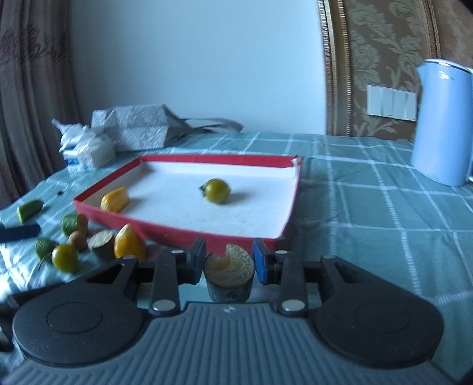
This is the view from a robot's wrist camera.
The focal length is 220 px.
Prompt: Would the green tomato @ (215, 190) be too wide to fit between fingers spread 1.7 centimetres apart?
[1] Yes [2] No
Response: 1

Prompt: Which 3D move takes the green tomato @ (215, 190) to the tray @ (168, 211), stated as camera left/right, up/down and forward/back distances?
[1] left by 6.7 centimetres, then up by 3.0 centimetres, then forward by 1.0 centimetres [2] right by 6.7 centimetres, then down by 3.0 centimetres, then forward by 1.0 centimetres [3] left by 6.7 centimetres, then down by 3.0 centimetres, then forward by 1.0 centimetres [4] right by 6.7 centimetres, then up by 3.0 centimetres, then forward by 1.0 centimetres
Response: 3

